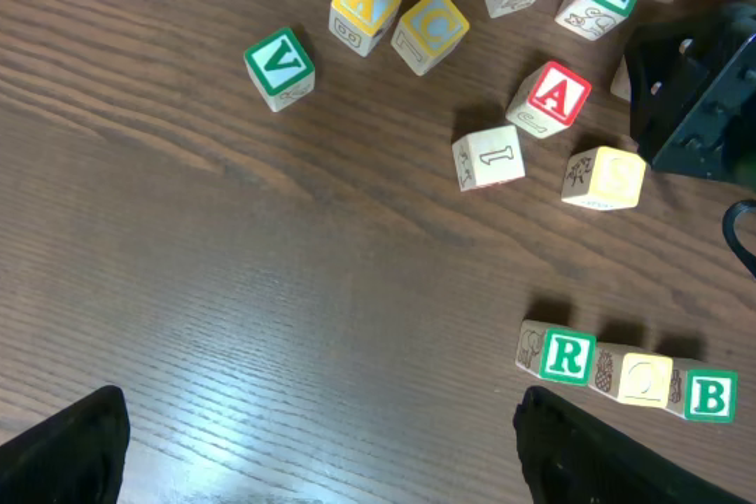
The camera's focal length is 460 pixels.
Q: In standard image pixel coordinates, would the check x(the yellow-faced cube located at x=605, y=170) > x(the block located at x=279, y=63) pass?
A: Yes.
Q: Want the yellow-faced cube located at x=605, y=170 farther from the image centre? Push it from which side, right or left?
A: Left.
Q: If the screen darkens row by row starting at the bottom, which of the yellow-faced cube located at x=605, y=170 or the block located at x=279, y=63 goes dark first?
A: The yellow-faced cube.
